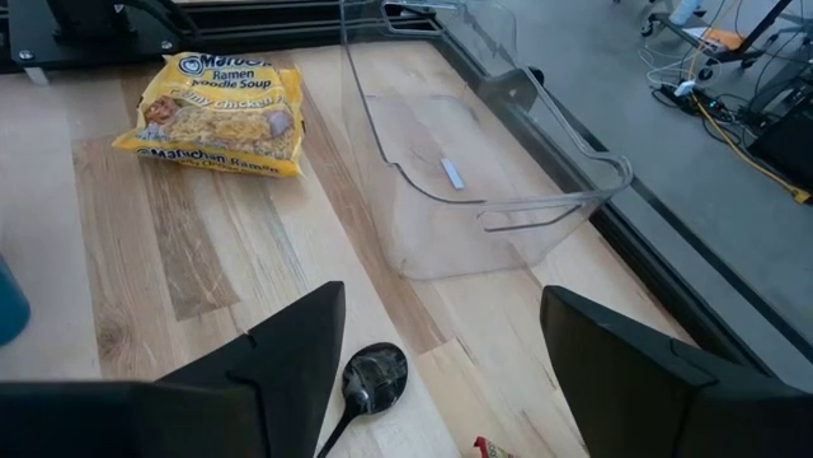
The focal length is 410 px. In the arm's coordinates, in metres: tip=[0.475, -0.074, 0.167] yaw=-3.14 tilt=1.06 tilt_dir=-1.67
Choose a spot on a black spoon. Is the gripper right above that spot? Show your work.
Black spoon: pixel (362, 382)
Spot straight below the gripper: (370, 448)
Gap right in the picture ~ -0.008 m
Gap up in the picture ~ 0.035 m
Picture right, in the arm's axes = (cos(yaw), sin(yaw)) = (cos(-3.14), sin(-3.14)) = (-1.000, -0.002)
Picture up, in the arm's axes = (-sin(yaw), cos(yaw)) = (0.002, -1.000)
Move = gap right * picture right + gap up * picture up = -0.008 * (-1.000, -0.002) + 0.035 * (0.002, -1.000) = (0.008, -0.035) m
Goal = tip + move = (0.475, -0.074) + (0.008, -0.035) = (0.483, -0.109) m
Distance to move = sqrt(0.008**2 + (-0.035)**2) = 0.036 m
Lined up (within 0.02 m)? 0.036 >= 0.02, so no
